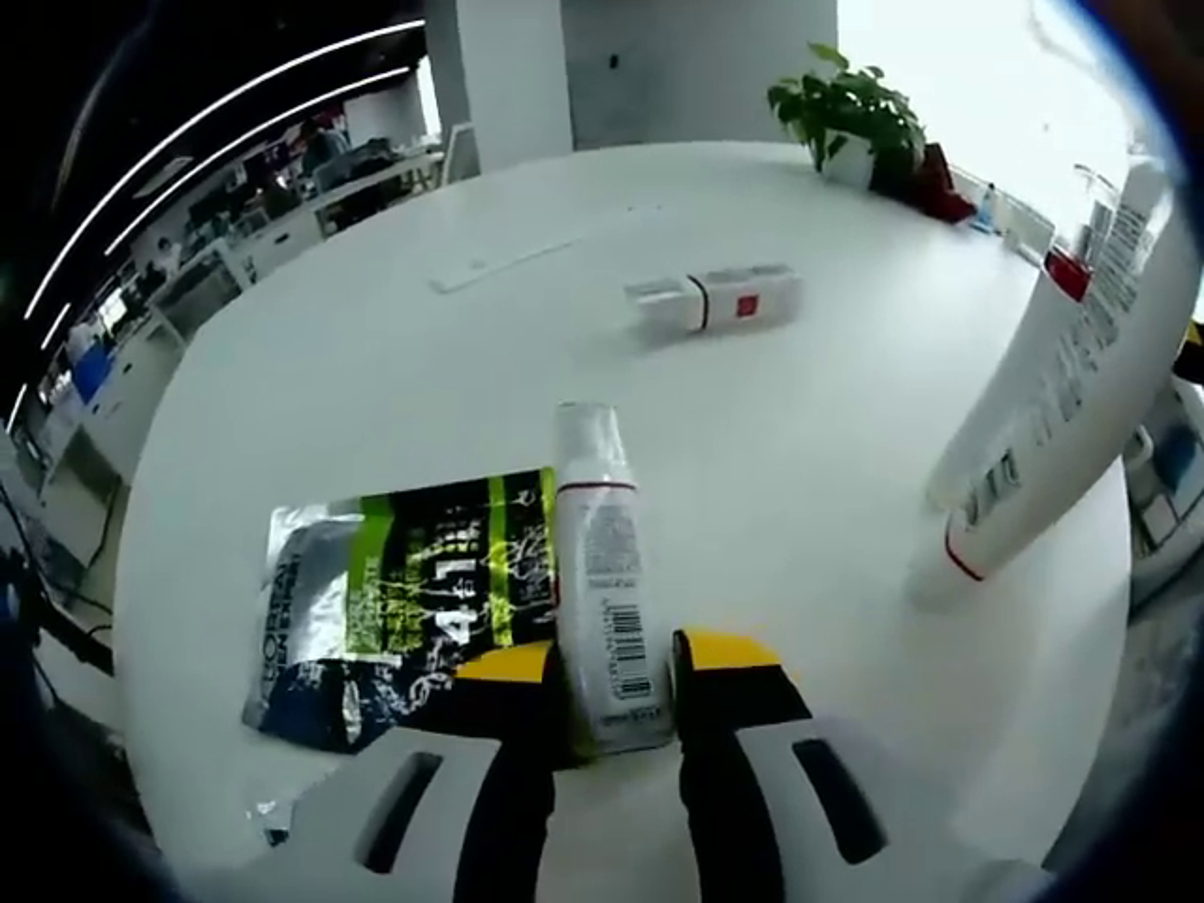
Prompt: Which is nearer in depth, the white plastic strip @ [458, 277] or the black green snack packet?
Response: The black green snack packet

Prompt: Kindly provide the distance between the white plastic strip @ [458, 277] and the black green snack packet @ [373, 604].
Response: 0.289 meters

